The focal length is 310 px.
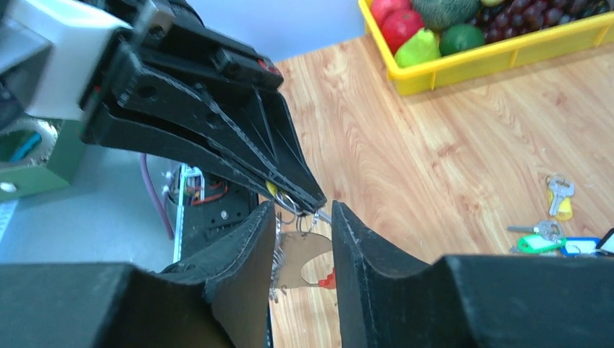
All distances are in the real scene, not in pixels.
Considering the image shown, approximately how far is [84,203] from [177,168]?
6.95 inches

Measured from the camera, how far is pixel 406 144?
46.3cm

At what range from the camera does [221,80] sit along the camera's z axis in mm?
163

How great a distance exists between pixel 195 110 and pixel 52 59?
5.7 centimetres

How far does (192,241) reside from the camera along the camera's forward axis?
17.61 inches

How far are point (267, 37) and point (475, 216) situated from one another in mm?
528

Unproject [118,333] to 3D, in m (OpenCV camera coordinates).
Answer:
(-0.020, 0.017, 0.033)

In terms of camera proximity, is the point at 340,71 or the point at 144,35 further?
the point at 340,71

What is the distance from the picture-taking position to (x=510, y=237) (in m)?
0.360

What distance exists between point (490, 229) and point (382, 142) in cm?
18.6

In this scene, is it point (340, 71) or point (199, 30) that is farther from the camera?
point (340, 71)

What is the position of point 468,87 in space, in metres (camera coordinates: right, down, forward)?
(0.264, -0.136, 0.497)

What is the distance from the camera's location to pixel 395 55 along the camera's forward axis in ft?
1.645

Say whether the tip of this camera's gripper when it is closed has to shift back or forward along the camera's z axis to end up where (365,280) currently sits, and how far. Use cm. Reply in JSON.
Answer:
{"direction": "back", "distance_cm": 8.3}

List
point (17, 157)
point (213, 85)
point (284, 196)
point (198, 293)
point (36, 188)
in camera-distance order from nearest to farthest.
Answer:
point (198, 293) < point (213, 85) < point (284, 196) < point (36, 188) < point (17, 157)

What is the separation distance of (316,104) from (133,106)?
0.440 m

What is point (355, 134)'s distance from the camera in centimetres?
49.5

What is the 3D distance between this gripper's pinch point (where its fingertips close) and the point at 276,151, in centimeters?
4.8

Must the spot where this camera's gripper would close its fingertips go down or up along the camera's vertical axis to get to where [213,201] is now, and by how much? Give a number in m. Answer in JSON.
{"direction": "down", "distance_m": 0.027}

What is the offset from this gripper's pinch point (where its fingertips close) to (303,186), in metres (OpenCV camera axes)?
(0.005, -0.010, 0.034)

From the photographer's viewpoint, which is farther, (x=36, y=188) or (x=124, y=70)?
(x=36, y=188)

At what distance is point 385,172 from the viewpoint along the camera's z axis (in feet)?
1.459

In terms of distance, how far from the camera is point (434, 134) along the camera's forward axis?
1.514 ft

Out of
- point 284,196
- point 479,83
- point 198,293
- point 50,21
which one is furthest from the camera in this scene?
point 479,83

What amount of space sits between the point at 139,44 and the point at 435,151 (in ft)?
1.338

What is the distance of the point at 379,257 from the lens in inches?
3.20

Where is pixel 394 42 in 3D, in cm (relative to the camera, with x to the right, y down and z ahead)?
(15.3, -21.9, 52.3)
